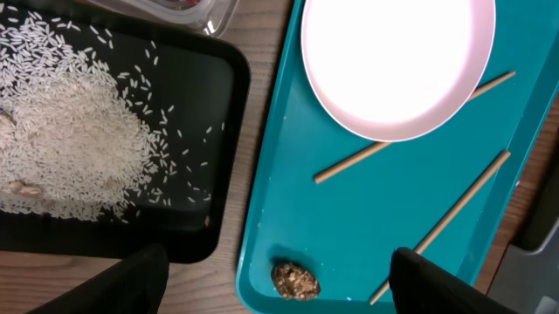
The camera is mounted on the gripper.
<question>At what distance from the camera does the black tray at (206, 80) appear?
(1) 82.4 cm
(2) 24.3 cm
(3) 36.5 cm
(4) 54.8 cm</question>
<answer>2</answer>
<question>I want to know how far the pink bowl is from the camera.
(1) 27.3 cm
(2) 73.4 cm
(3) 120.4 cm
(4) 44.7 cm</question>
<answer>1</answer>
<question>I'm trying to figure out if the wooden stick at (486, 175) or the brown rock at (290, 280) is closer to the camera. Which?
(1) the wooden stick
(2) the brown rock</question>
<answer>2</answer>
